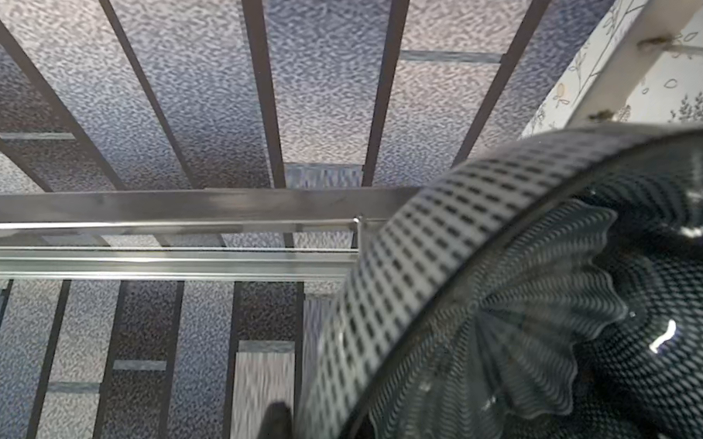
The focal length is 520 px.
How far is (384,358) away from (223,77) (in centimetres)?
34.0

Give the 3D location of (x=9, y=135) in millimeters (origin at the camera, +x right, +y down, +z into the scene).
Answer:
(-317, -72, 448)

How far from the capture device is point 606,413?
0.149 meters

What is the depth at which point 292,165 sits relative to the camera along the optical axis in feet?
1.671

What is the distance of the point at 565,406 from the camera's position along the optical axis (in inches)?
6.02

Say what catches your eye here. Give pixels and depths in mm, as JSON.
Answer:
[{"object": "navy bowl", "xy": [601, 370], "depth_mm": 151}]

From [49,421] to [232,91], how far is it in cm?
54.2

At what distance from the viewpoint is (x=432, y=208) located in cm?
8.3

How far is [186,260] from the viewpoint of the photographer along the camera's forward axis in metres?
0.741

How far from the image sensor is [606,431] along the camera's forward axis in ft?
0.484

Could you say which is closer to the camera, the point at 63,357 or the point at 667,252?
the point at 667,252

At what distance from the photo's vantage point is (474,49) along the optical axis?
13.87 inches

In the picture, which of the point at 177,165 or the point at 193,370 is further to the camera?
the point at 193,370

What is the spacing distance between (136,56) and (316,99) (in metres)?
0.140

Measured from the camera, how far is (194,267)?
743 mm

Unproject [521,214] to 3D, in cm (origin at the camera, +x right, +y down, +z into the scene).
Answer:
(2.3, -0.1, 7.4)

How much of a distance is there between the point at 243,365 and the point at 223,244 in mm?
154

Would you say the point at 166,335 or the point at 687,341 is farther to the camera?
the point at 166,335
